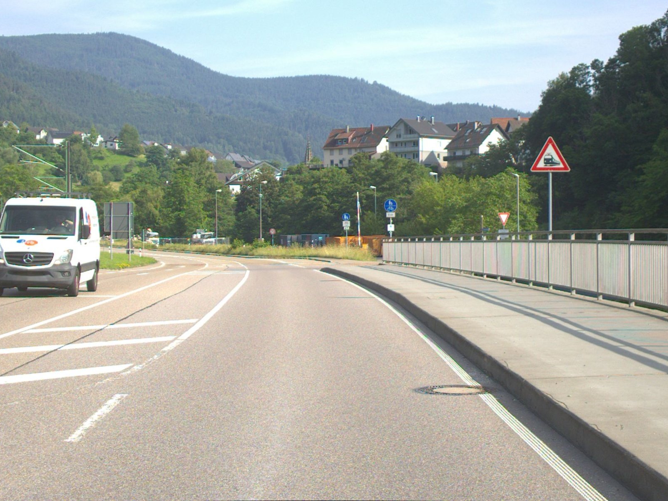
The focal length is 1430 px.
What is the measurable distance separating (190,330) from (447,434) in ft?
35.2

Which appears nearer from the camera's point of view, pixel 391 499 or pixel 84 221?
pixel 391 499

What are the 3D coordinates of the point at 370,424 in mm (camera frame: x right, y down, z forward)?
(282, 1352, 11186)

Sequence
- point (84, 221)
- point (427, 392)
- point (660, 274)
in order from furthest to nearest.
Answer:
point (84, 221), point (660, 274), point (427, 392)

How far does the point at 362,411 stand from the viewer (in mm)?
11942

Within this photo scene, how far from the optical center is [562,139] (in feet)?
100

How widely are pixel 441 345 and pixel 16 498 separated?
36.4 feet

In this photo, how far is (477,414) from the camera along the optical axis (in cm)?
1186

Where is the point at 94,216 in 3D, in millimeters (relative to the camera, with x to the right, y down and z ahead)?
(-5687, -799, 33904)

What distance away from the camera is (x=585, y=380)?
1265cm

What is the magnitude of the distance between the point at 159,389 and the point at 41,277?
1999cm

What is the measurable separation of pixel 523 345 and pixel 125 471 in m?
8.11

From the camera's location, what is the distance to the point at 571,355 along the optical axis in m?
14.9

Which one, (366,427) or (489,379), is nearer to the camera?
(366,427)

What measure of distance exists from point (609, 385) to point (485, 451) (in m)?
2.68

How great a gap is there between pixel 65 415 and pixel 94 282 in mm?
22135

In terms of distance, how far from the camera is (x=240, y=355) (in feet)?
56.2

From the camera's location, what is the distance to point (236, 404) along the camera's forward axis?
12399mm

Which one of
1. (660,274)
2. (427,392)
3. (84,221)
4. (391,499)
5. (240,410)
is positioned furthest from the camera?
(84,221)

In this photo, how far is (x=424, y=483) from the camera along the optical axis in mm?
8566

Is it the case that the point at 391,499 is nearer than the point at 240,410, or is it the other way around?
the point at 391,499

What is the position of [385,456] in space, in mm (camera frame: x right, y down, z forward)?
(348, 1393, 9739)

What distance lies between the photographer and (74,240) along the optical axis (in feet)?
109
